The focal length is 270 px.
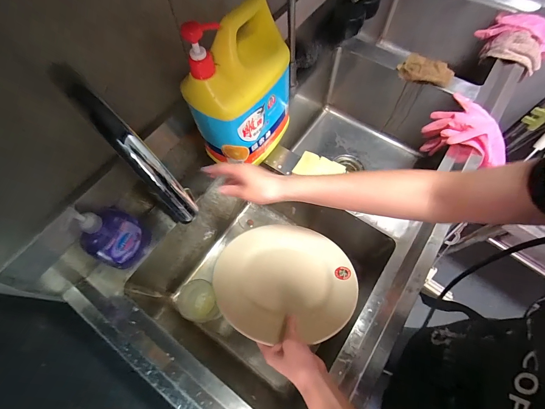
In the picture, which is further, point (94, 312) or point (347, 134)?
point (347, 134)

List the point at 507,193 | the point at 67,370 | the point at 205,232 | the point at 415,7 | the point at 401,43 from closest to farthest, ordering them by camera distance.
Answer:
the point at 507,193 < the point at 67,370 < the point at 205,232 < the point at 415,7 < the point at 401,43

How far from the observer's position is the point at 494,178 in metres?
0.31

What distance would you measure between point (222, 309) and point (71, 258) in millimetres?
358

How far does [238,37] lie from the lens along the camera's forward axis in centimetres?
44.5

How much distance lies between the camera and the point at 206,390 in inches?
18.52

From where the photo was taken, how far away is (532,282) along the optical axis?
107.8 centimetres

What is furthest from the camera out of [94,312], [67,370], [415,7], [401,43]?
[401,43]

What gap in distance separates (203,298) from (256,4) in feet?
2.03

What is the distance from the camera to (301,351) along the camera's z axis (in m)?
0.38

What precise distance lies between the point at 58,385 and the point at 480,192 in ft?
1.95

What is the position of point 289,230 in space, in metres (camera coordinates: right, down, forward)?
(0.038, 0.056, 0.594)

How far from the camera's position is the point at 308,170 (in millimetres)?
626

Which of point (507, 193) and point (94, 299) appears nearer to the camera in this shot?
point (507, 193)

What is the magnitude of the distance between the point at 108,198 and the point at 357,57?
30.57 inches

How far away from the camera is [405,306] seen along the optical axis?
516 mm

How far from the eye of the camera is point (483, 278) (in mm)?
1143

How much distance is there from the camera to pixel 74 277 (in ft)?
1.80

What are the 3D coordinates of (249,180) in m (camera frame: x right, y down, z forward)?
(-0.036, -0.039, 0.433)

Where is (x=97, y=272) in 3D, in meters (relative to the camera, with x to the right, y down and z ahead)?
(-0.362, 0.141, 0.563)

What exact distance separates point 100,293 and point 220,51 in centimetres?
50.9

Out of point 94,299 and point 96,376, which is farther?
point 94,299

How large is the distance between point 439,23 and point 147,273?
145.3 centimetres
